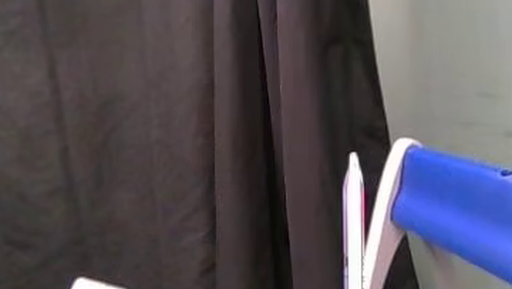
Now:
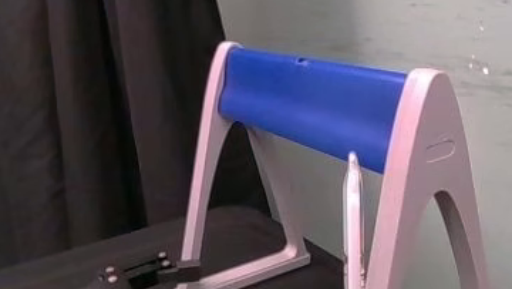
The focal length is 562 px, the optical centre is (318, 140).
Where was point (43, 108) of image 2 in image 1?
[202, 183]
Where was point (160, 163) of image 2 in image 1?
[312, 249]
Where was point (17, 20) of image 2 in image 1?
[186, 97]
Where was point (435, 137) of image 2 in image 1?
out of view
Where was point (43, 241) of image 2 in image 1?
out of view
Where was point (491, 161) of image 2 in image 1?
out of view
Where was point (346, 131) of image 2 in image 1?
out of view
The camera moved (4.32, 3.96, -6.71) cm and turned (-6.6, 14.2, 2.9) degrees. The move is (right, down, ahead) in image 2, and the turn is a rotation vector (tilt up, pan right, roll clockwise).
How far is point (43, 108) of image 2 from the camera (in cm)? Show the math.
In image 1: (202, 183)
Lens distortion: small
Corrected for the turn = (202, 183) rotated by (6.6, -14.2, -2.9) degrees = (47, 129)
Shift in y = 129 - 108 = 21 px
Pixels from centre = 129 - 140 = -11 px
Depth = (focal length × move down - pixels from centre × move ahead) / shift = (562 × 3.96 - (-11) × (-6.71)) / 21 = (2225.52 - 73.81) / 21 = 2151.71 / 21 = 102.5 cm
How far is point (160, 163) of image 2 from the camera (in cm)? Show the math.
In image 1: (312, 249)
Lens distortion: small
Corrected for the turn = (312, 249) rotated by (6.6, -14.2, -2.9) degrees = (175, 189)
Shift in y = 189 - 163 = 26 px
Pixels from centre = 189 - 140 = 49 px
Depth = (focal length × move down - pixels from centre × move ahead) / shift = (562 × 3.96 - 49 × (-6.71)) / 26 = (2225.52 - (-328.79)) / 26 = 2554.31 / 26 = 98.2 cm
